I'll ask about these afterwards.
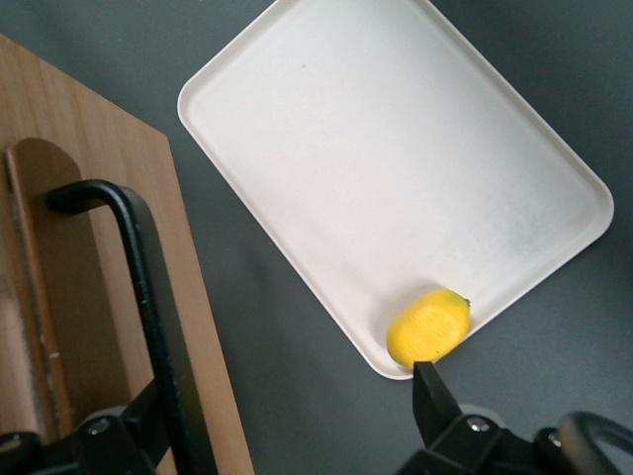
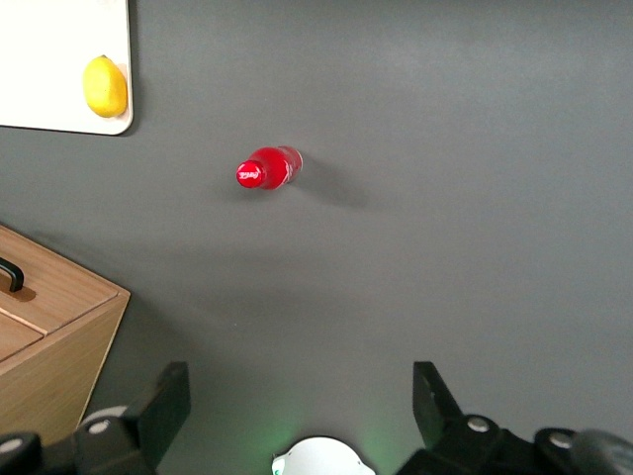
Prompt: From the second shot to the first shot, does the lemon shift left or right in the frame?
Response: Right.

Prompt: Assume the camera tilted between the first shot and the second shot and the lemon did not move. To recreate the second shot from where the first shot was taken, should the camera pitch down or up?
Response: Down.

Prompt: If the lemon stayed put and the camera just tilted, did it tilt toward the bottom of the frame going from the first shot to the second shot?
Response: Yes.

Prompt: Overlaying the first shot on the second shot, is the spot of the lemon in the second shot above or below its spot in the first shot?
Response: Above.

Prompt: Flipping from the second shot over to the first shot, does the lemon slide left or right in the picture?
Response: Right.

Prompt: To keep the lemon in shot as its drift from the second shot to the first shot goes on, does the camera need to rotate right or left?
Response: Right.

